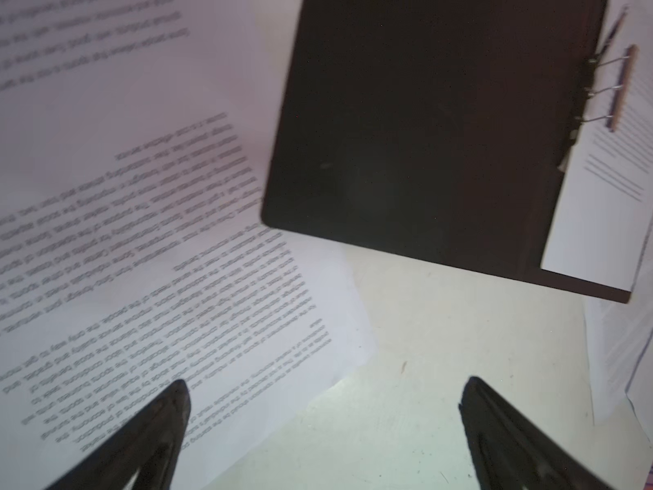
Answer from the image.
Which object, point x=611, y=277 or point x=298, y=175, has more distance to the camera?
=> point x=611, y=277
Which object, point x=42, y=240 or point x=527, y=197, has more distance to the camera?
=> point x=527, y=197
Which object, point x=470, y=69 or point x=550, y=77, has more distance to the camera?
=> point x=550, y=77
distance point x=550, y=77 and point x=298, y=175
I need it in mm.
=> 244
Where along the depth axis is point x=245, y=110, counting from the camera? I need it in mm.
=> 144
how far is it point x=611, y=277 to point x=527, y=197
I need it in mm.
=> 204
